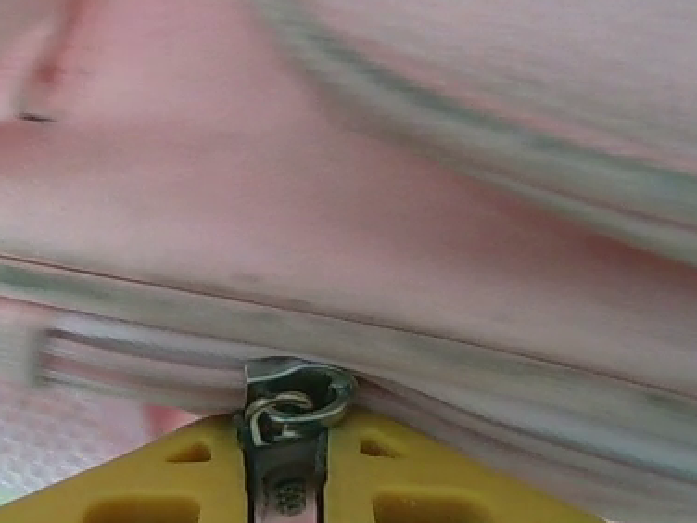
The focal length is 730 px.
**Give me the depth of the spot at [154, 101].**
approx. 8.5 centimetres

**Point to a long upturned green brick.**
no long upturned green brick in view

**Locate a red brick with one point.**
not in this picture

